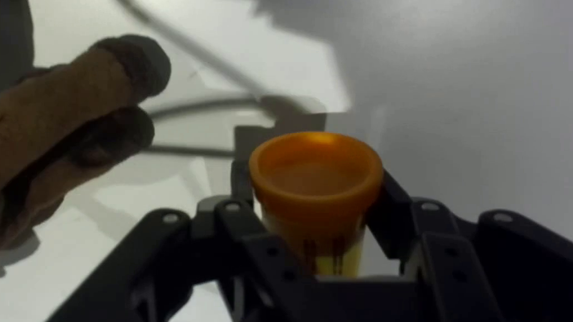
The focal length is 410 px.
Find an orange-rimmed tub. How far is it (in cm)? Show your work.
Location: (318, 216)
Endpoints: (252, 182), (366, 215)
Size in the image = sqrt((366 - 252)**2 + (215 - 182)**2) = 119 px
Physical size ~ 4.1 cm
Depth = focal length * physical size / size in the image = 410 * 4.1 / 119 = 14.1 cm
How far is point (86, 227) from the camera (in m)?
0.24
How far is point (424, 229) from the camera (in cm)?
11.3
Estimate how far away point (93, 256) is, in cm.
25.0
